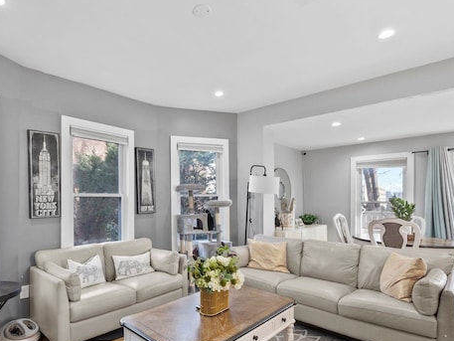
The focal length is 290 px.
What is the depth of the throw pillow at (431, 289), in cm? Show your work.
Endpoints: (436, 268), (421, 313)
Actual size: about 36.5 cm
Apparent size = sqrt((436 - 421)^2 + (313 - 268)^2) = 47 px
Depth = focal length * actual size / apparent size = 290 * 36.5 / 47 = 225.2 cm
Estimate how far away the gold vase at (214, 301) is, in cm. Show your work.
Endpoints: (200, 302), (229, 302)
Actual size: about 20.5 cm
Apparent size = 229 - 200 = 29 px
Depth = focal length * actual size / apparent size = 290 * 20.5 / 29 = 205.0 cm
